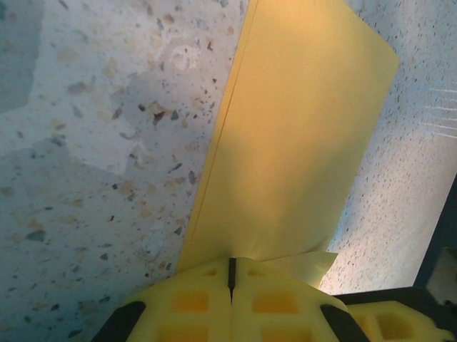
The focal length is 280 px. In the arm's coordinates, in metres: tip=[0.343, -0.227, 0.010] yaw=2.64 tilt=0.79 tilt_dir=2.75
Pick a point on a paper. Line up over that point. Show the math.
Paper: at (300, 142)
Going straight down, the gripper lands at: (227, 268)
Offset right in the image ~ 0.036 m
Offset up in the image ~ 0.038 m
Image right, in the arm's axes = (cos(yaw), sin(yaw)) = (cos(2.64), sin(2.64)) = (-0.877, 0.481)
Image up, in the arm's axes = (-sin(yaw), cos(yaw)) = (-0.481, -0.877)
Move = offset right * image right + offset up * image up = 0.036 * (-0.877, 0.481) + 0.038 * (-0.481, -0.877) = (-0.050, -0.016) m
Target = tip + move = (0.343, -0.227) + (-0.050, -0.016) = (0.293, -0.243) m
Length of the move = sqrt((-0.050)**2 + (-0.016)**2) = 0.052 m
Lined up before the move (within 0.02 m)? 0.052 >= 0.02, so no
